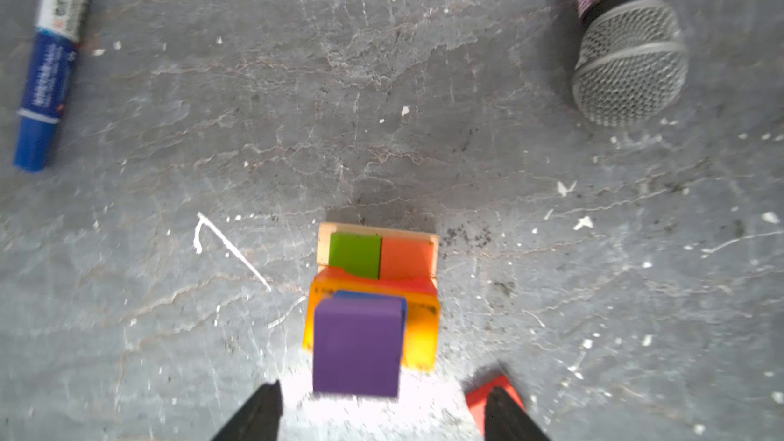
Q1. If a detector's box slid from the purple cube at <356, 347> onto the glittery microphone by mistake, did it slide right or left?
A1. right

Q2. If I'm looking into the lens and want the purple cube at <356, 347> moved next to the glittery microphone, do I move it to my right or left?
A2. left

